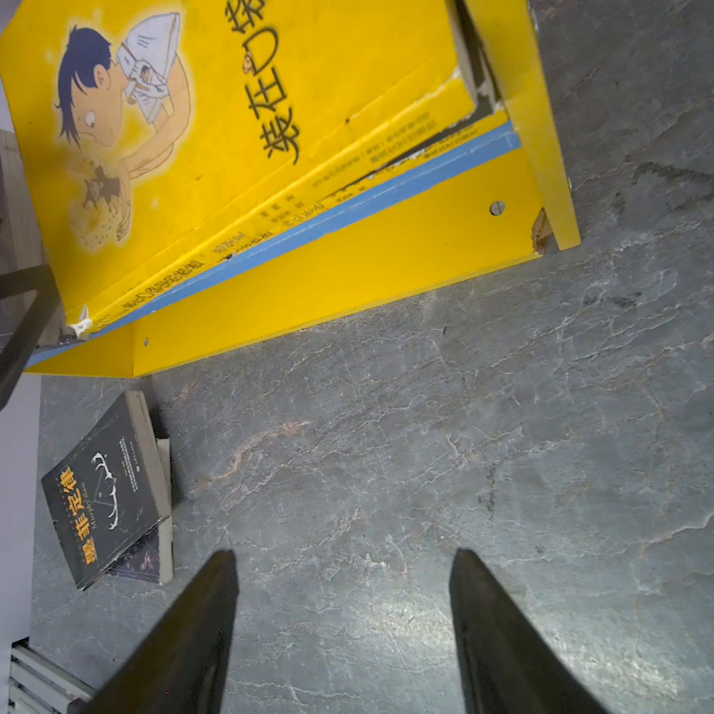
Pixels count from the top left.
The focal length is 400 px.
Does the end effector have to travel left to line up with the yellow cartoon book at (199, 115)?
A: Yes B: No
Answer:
A
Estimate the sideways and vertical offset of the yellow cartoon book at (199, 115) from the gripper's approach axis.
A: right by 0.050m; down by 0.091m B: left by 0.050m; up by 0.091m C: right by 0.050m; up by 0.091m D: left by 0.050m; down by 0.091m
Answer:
B
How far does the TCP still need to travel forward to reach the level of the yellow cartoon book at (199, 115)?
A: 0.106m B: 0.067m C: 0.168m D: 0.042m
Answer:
A
